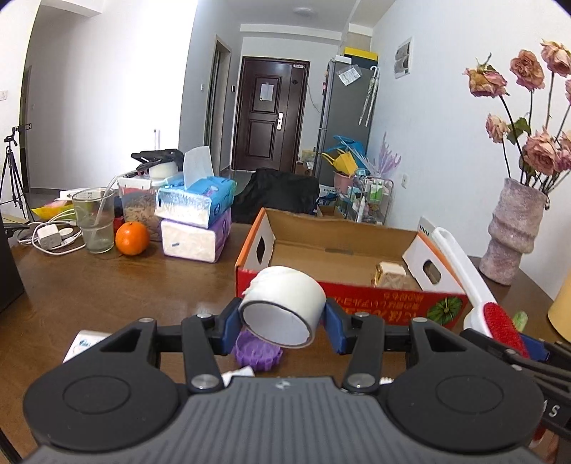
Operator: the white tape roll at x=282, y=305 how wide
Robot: 39 millimeters
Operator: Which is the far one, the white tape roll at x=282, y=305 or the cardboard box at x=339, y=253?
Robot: the cardboard box
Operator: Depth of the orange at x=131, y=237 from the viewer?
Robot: 393 millimeters
